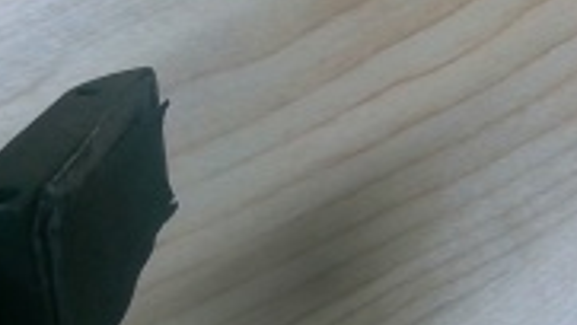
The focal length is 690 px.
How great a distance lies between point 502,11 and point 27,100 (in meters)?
0.106

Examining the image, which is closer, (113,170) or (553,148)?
(113,170)

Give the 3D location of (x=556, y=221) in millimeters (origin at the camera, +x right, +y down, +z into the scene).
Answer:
(60, 13, 149)

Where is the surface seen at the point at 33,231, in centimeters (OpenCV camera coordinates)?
(-2.6, 0.7, 7.5)

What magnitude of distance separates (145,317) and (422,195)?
62 mm

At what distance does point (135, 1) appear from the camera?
15.4 centimetres

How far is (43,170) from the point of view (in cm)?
8.0

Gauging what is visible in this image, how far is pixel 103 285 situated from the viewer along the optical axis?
0.286ft

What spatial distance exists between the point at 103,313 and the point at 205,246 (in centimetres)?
6.0

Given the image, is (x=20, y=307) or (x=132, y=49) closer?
(x=20, y=307)

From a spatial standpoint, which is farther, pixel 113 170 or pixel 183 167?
pixel 183 167

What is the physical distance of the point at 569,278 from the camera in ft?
0.483

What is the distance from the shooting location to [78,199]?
0.081 meters

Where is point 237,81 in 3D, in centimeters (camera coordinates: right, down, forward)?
(-1.1, -1.8, 15.2)

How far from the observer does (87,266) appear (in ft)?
0.273

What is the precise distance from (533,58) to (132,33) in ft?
0.296

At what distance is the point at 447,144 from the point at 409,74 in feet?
0.059

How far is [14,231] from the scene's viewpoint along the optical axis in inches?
2.91

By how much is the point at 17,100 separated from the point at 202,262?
5.1 centimetres

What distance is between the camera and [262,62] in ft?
0.501

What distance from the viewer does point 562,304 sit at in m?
0.146
